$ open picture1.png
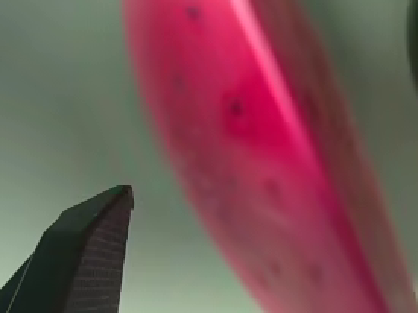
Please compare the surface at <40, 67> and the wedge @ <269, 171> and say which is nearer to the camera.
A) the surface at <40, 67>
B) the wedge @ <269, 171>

B

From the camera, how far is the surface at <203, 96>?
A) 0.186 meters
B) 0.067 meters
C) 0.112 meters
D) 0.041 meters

C

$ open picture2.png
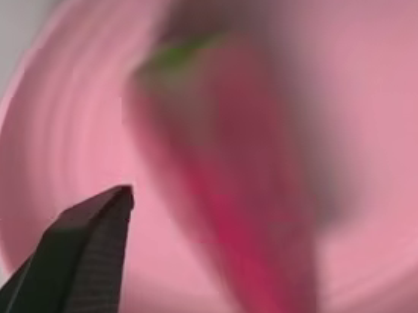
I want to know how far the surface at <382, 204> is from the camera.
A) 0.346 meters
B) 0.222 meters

B

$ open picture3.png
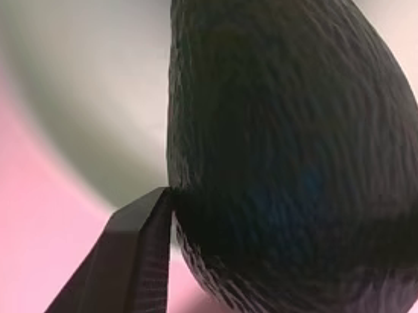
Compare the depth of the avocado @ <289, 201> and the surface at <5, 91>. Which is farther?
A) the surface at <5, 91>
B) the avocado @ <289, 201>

A

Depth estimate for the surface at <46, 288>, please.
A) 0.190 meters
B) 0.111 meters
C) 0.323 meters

A

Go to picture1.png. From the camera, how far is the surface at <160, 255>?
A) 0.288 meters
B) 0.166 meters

B

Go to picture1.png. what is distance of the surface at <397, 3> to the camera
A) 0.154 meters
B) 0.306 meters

A

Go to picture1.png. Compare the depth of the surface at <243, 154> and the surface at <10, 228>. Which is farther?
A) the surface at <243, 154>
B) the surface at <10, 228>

B

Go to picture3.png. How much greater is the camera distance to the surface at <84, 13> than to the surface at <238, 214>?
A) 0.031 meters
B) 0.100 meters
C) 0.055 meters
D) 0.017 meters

C

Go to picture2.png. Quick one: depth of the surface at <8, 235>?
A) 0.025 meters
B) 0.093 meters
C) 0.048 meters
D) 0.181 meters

D

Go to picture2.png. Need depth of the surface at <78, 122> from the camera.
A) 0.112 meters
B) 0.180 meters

B

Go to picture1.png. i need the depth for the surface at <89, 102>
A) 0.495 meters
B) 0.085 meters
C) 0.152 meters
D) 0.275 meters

C

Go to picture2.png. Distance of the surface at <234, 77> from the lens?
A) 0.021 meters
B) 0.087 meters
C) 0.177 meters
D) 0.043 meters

C

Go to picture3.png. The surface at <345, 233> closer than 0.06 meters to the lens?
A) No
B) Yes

A

